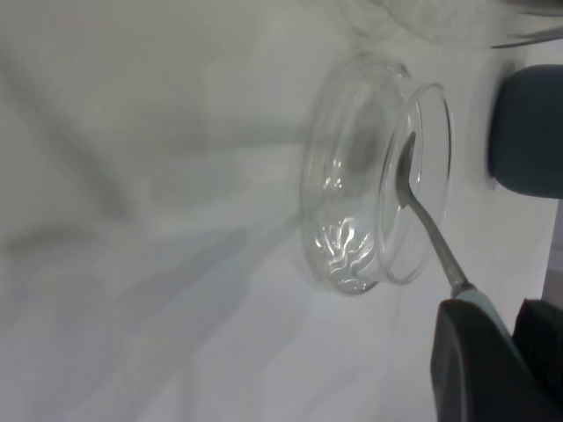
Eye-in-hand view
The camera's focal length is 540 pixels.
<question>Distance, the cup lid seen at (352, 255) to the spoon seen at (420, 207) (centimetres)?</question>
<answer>~7 cm</answer>
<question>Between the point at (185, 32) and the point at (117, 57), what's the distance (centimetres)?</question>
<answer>~2 cm</answer>
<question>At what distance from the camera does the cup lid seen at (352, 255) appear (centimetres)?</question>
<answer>~22 cm</answer>
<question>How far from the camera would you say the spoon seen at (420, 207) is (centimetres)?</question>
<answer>~28 cm</answer>
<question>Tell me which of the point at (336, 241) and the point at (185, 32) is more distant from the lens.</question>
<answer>the point at (336, 241)</answer>
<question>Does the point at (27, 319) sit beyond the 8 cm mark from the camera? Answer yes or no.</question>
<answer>yes</answer>
